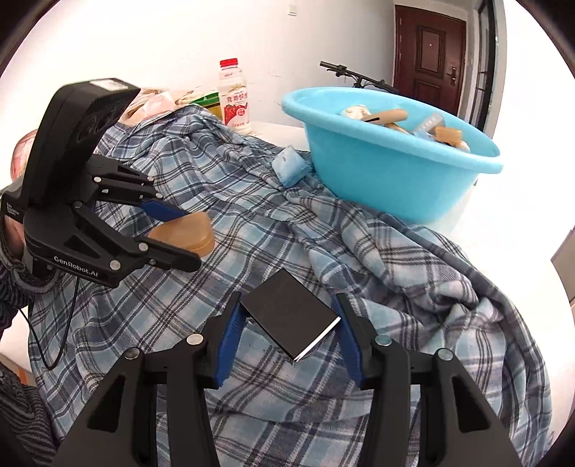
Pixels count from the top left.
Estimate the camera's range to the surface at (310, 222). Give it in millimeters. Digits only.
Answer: 252
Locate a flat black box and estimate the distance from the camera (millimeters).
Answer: (289, 320), 98 millimeters
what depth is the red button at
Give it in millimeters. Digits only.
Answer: No red button visible
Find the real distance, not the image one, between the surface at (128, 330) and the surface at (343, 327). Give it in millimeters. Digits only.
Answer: 201
